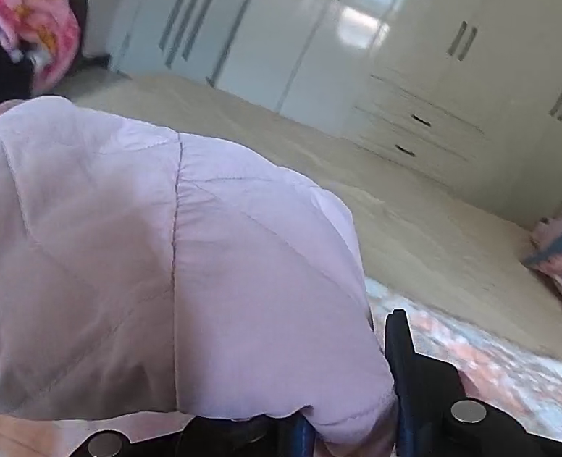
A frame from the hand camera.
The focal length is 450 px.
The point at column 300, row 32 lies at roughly 235.8 centimeters from the camera.
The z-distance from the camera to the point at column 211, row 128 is 115.3 centimeters.
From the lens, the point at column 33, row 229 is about 8.8 centimeters away.
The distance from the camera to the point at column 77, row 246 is 8.7 centimeters.
